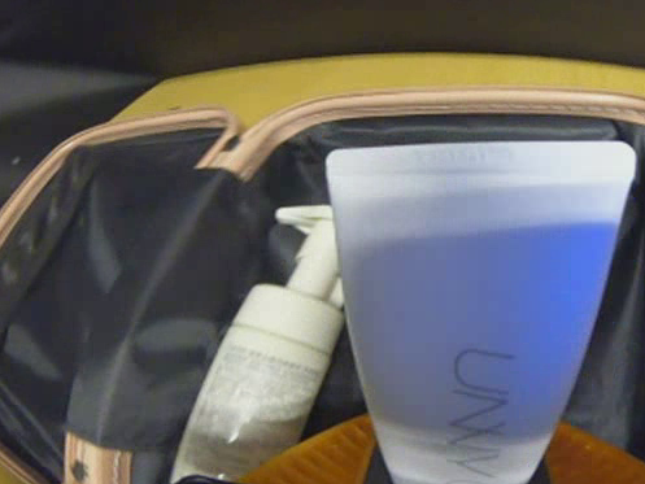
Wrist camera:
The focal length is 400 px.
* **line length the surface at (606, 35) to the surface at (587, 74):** 51 millimetres
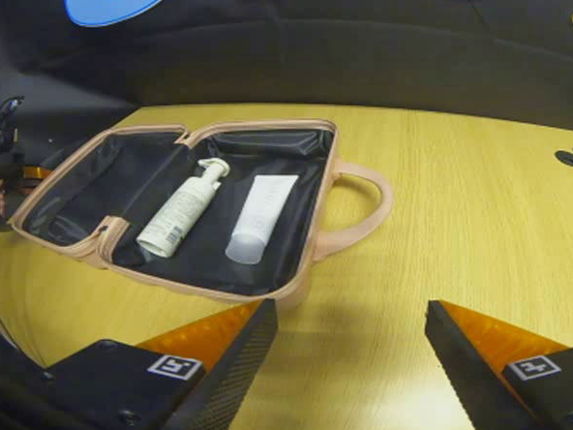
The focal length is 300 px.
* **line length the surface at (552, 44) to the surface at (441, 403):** 595 millimetres
